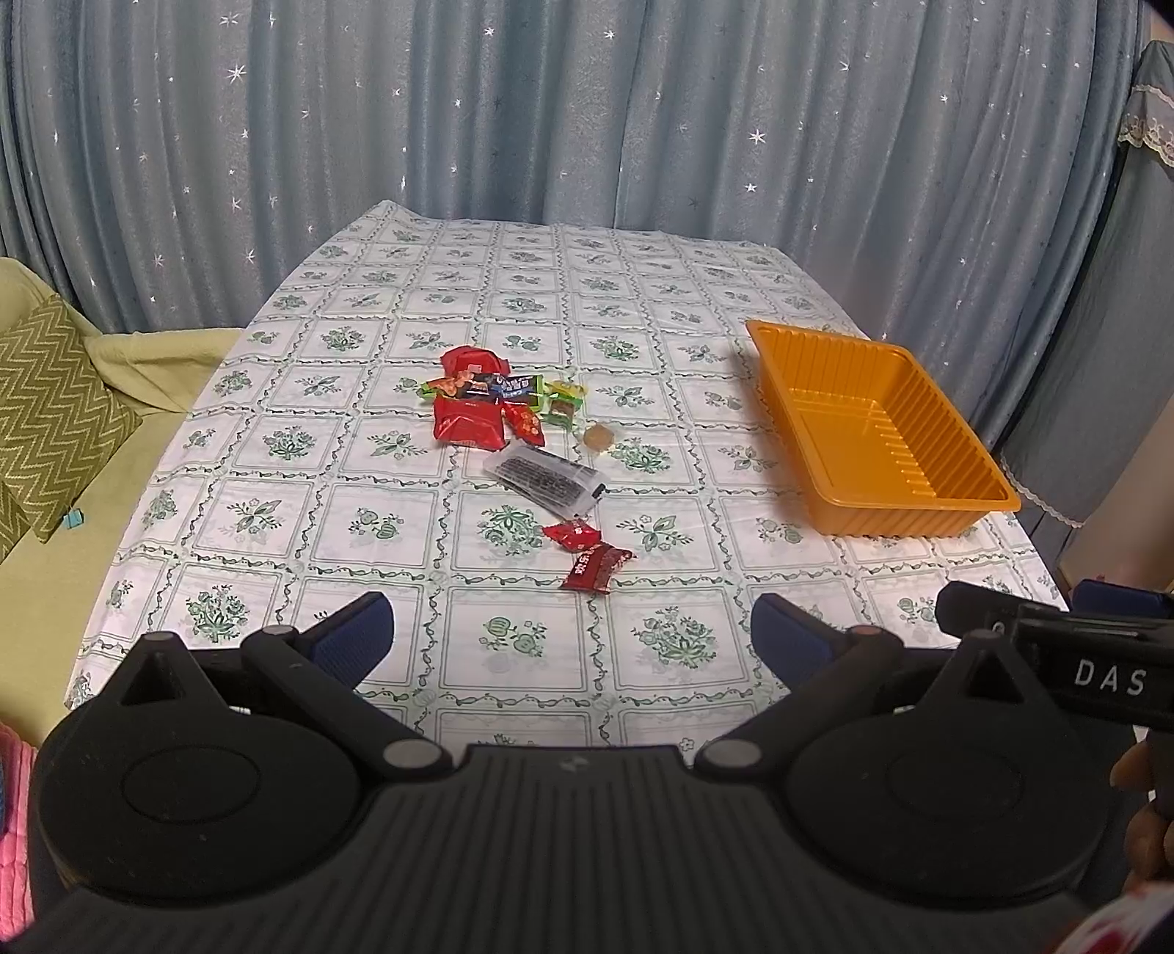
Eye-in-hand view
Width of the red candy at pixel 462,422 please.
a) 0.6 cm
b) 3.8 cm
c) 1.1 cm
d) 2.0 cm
b
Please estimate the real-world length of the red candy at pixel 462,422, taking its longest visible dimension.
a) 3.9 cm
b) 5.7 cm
b
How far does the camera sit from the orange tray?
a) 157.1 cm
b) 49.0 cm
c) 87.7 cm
b
